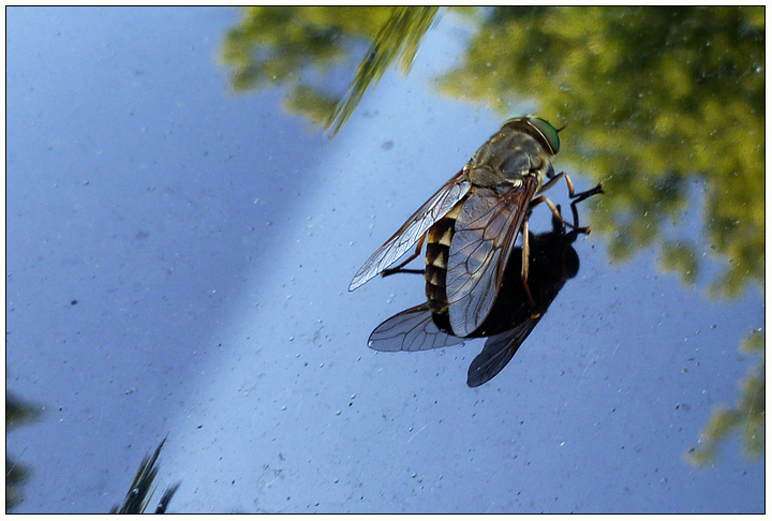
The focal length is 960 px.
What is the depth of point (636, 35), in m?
0.100
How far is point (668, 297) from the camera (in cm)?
8.6
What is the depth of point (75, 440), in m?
0.080
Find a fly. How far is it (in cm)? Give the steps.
Pixel: (477, 223)
Opposite edges: (428, 304), (550, 124)
Span in the image = sqrt((550 - 428)**2 + (304 - 124)**2) = 217 px
Physical span ~ 2.0 cm
Distance = focal length * physical span / span in the image = 960 * 2.0 / 217 = 8.8 cm
